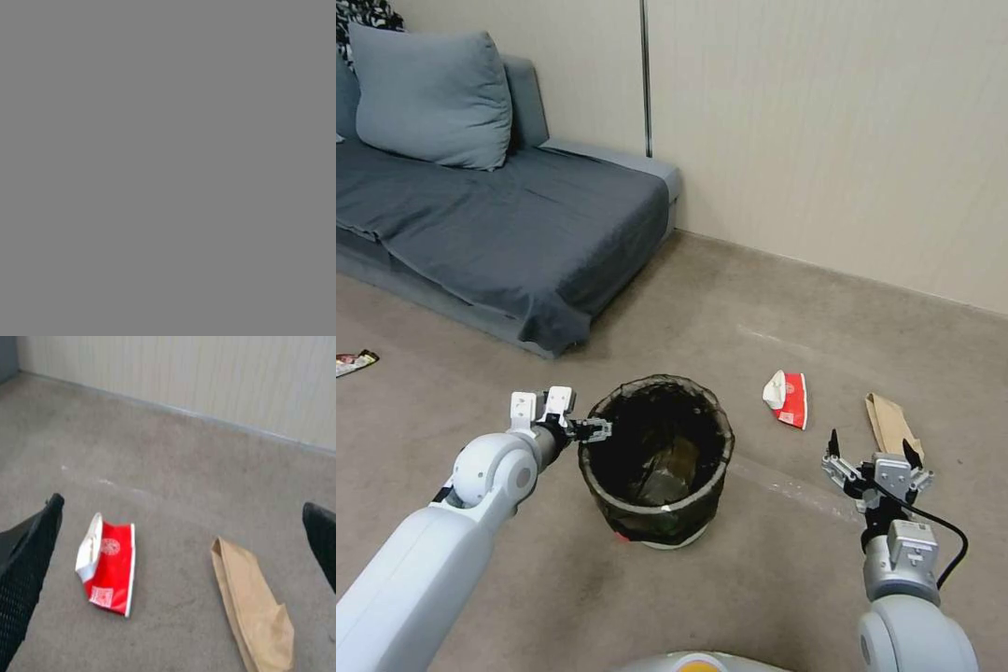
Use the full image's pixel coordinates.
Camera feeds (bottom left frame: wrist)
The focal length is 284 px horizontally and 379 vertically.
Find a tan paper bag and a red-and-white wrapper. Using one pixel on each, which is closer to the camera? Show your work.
Tan paper bag: at (256, 615), depth ≈ 43.9 cm
Red-and-white wrapper: at (107, 569), depth ≈ 50.1 cm
Compare the depths: 43.9 < 50.1
Closer to the camera: tan paper bag
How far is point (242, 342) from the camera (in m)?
0.879
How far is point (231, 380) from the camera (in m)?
0.932
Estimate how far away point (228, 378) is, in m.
0.930
